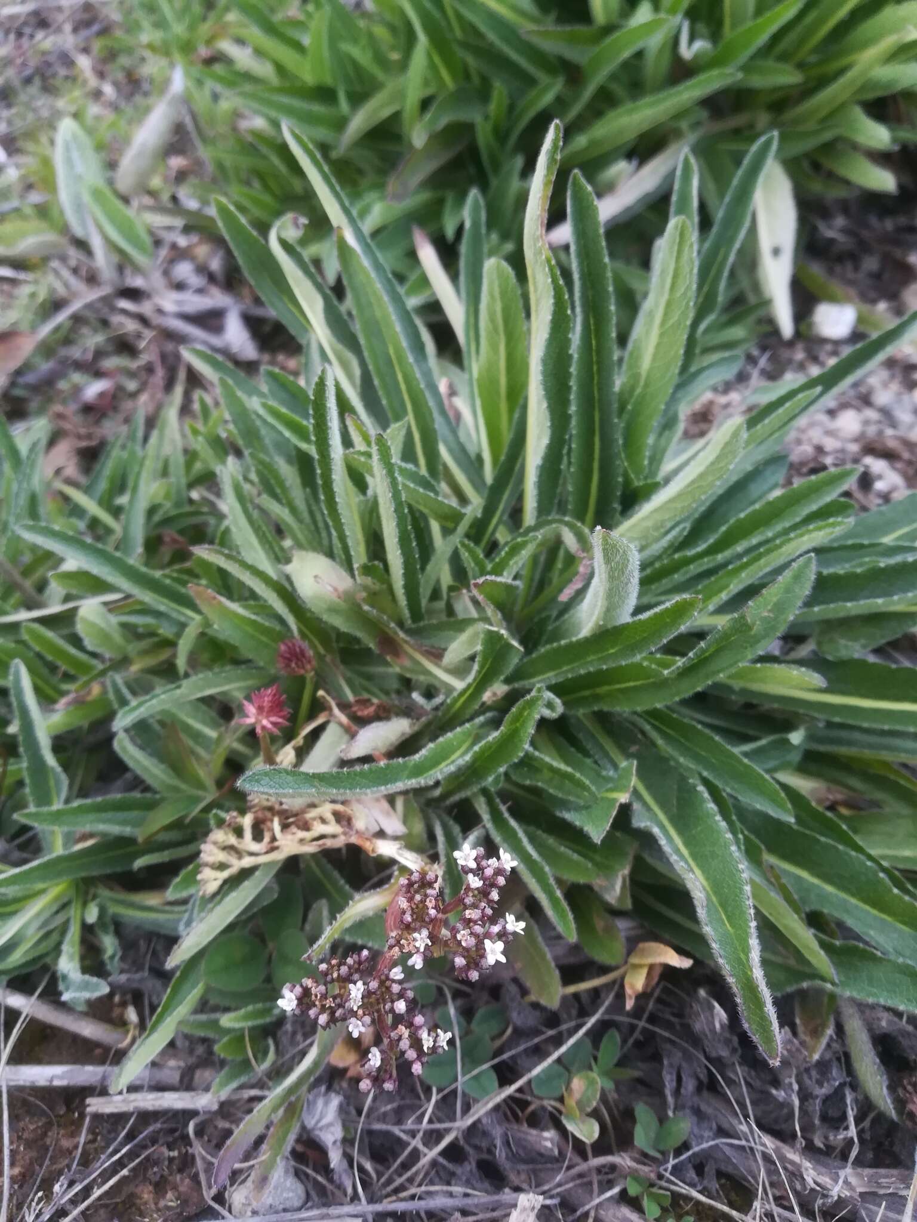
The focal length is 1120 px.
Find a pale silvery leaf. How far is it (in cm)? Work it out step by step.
Location: (777, 242)
Edges: (773, 161), (785, 339)
Size in the image = √((785 − 773)² + (339 − 161)²) = 178 px
Physical size ≈ 7.3 cm
Distance from the camera = focal length × physical size ÷ size in the image = 1120 × 7.3 ÷ 178 = 45.9 cm
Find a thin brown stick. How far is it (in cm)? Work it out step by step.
Location: (507, 1089)
Edges: (390, 1189), (615, 994)
Size in the image = √((615 − 390)² + (1189 − 994)²) = 298 px
Physical size ≈ 8.4 cm
Distance from the camera = focal length × physical size ÷ size in the image = 1120 × 8.4 ÷ 298 = 31.6 cm
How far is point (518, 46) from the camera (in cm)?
44.7
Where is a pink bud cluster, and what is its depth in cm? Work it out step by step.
Location: (417, 940)
Edges: (348, 1030), (510, 857)
Size in the image = √((510 − 348)² + (1030 − 857)²) = 237 px
Physical size ≈ 5.8 cm
Distance from the camera = focal length × physical size ÷ size in the image = 1120 × 5.8 ÷ 237 = 27.4 cm
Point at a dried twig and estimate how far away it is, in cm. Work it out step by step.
Location: (153, 1102)
Edges: (86, 1105), (259, 1092)
Size in the image = √((259 − 86)² + (1105 − 1092)²) = 173 px
Physical size ≈ 5.1 cm
Distance from the camera = focal length × physical size ÷ size in the image = 1120 × 5.1 ÷ 173 = 33.0 cm
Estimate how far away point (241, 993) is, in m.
0.331
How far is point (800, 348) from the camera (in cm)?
48.7
